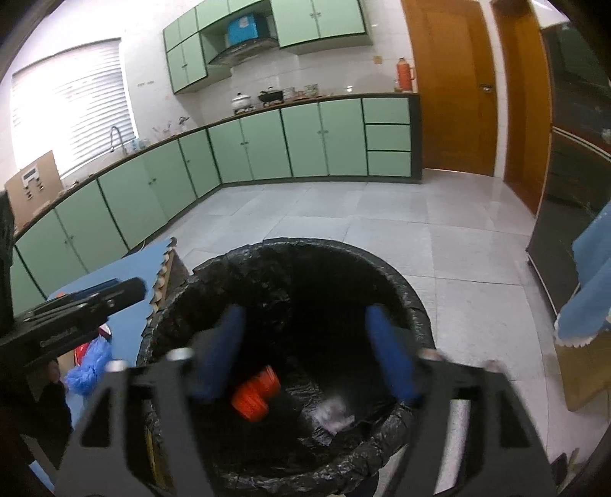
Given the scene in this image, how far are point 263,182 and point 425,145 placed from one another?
1705 mm

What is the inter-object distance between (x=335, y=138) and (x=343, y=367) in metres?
1.84

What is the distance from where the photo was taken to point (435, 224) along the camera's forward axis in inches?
48.67

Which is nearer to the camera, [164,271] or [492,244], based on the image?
[164,271]

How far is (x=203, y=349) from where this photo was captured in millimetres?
84

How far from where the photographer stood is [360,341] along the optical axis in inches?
12.17

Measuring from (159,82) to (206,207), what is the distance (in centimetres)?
175.1

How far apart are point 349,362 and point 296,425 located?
0.456 ft

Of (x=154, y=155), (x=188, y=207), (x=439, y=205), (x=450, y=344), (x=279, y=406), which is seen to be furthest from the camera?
(x=188, y=207)

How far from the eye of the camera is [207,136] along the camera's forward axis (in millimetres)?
2179

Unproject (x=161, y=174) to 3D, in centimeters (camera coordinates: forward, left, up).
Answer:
(173.3, 130.8, 67.7)

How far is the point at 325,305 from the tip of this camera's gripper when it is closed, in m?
0.23

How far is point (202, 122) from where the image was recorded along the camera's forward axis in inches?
101.54

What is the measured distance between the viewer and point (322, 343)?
369 millimetres

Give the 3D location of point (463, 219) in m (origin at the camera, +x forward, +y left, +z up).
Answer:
(1.233, -0.985, 0.191)

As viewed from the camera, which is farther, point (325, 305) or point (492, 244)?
point (492, 244)

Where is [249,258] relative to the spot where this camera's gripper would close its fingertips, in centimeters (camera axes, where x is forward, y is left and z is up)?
(21.2, 8.6, 2.4)

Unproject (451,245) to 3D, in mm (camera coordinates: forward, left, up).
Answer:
(1063, -759, 24)

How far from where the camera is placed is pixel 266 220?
63.79 inches

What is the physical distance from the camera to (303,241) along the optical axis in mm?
342

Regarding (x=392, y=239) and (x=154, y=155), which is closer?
(x=392, y=239)

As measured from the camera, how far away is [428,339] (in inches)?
6.89

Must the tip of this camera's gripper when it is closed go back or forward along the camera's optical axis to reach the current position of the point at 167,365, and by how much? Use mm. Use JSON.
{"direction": "back", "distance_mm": 61}

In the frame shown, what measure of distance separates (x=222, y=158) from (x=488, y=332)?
2.65 meters

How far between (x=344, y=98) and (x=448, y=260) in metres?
1.42

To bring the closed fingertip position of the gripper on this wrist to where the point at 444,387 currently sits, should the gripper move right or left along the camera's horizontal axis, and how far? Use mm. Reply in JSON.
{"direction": "right", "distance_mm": 44}

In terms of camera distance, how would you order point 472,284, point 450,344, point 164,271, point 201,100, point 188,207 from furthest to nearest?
point 201,100 → point 188,207 → point 472,284 → point 450,344 → point 164,271
